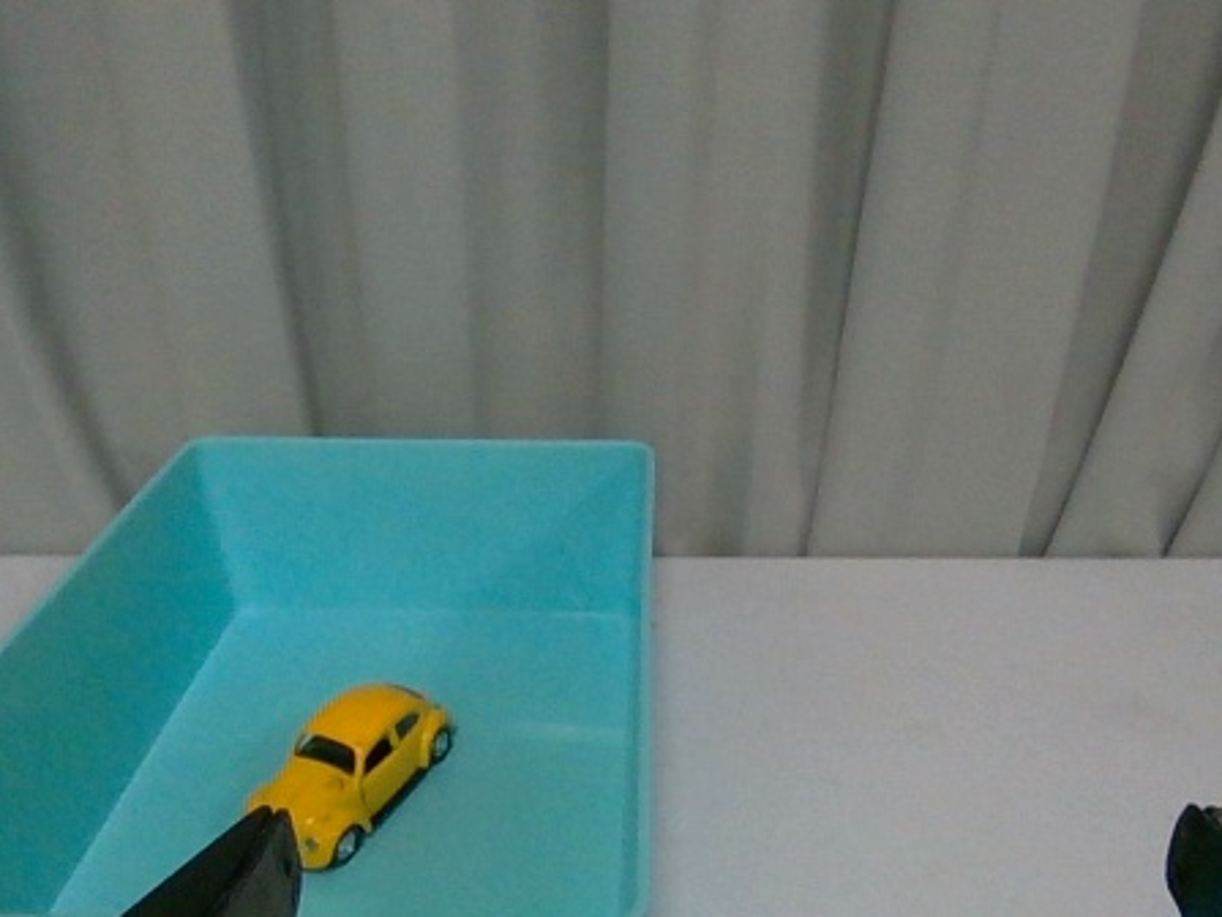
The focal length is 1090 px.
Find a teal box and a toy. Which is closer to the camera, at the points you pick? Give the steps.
Teal box: pixel (279, 571), depth ≈ 57.1 cm
Toy: pixel (377, 735), depth ≈ 43.5 cm
Comparison: 43.5 < 57.1
Closer: toy
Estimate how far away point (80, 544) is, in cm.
63.3
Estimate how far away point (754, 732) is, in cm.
51.4
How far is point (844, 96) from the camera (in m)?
0.506
